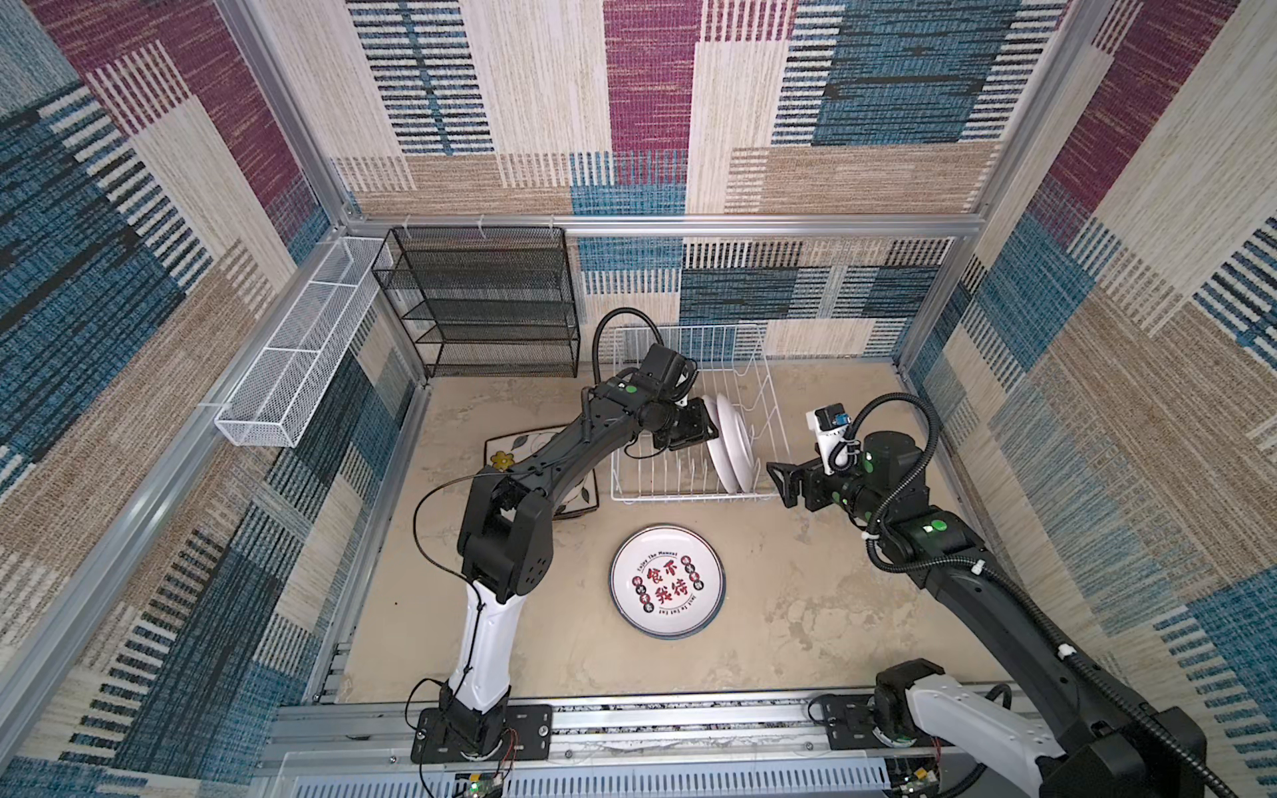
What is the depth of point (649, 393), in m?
0.687
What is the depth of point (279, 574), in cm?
78.7
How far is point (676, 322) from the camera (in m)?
1.179
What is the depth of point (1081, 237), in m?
0.754
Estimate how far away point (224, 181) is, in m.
0.690
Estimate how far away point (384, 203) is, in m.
0.931
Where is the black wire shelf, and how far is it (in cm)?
(473, 300), 111.2 cm
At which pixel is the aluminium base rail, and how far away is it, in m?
(749, 747), 0.741 m
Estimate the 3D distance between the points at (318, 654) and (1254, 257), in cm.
138.9
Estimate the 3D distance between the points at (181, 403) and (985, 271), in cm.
130.4
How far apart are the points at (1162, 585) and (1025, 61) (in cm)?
78.0
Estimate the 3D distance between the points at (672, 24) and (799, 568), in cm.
89.0
